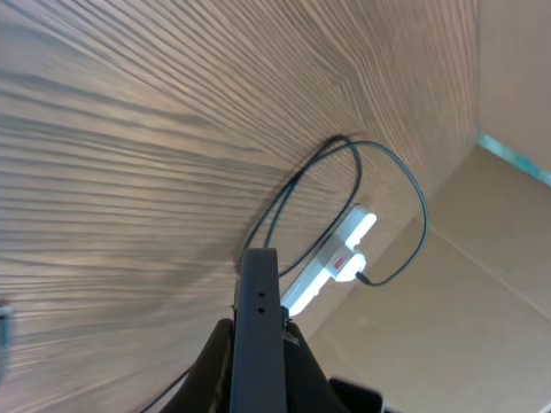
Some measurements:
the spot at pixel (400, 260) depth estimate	35.0 inches
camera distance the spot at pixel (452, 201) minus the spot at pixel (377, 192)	10.7 inches
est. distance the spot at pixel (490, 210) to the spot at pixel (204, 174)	29.4 inches
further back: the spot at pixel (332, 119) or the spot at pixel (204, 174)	the spot at pixel (332, 119)
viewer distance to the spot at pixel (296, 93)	11.5 inches
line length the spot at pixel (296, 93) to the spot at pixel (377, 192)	12.9 inches
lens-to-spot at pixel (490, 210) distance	32.1 inches
